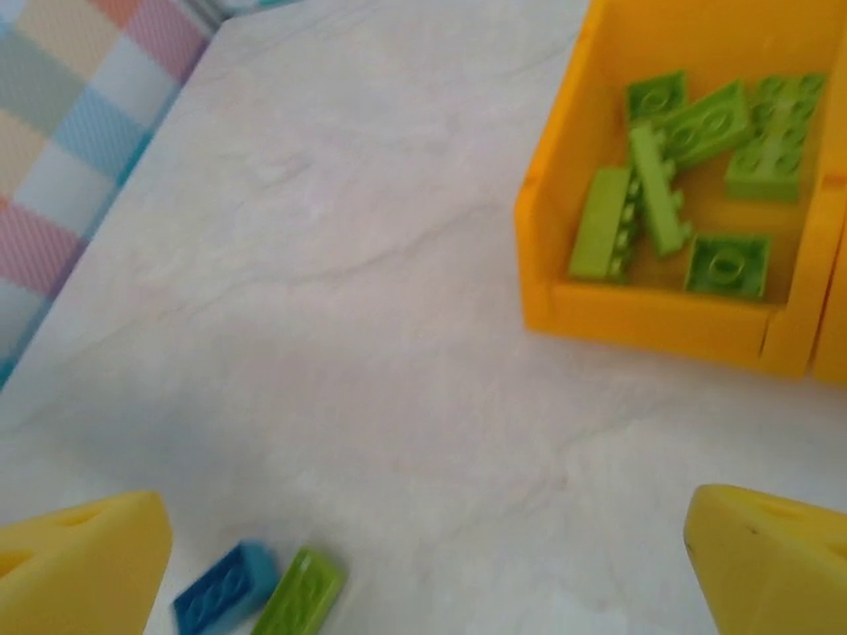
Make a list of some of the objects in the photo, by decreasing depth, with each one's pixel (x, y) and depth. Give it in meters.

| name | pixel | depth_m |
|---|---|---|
| plaid fabric | [86, 86] | 0.653 |
| blue toy brick | [238, 584] | 0.304 |
| green toy brick | [650, 99] | 0.293 |
| green toy brick | [302, 601] | 0.289 |
| orange plastic bin | [620, 42] | 0.279 |
| green toy brick | [608, 230] | 0.262 |
| green toy brick | [720, 122] | 0.258 |
| green toy brick | [662, 207] | 0.248 |
| green toy brick | [768, 167] | 0.248 |
| green toy brick | [719, 265] | 0.240 |

